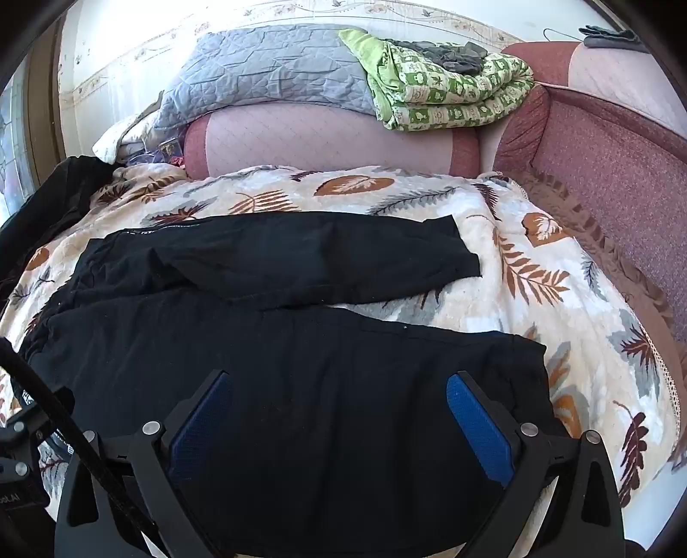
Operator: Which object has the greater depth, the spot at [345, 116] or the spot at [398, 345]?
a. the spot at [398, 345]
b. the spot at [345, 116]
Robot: b
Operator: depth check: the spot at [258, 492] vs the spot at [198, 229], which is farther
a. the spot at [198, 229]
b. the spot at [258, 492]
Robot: a
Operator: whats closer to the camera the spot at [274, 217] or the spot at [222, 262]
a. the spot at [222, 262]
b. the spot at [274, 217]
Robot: a
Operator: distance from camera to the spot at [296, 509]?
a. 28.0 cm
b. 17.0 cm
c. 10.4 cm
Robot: c
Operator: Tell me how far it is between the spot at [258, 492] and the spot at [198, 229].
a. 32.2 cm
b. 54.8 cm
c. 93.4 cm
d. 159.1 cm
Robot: a
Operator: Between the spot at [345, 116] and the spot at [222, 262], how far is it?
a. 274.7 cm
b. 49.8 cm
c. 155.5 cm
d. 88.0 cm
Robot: b
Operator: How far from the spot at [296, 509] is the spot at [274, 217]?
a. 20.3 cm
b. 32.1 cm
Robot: b
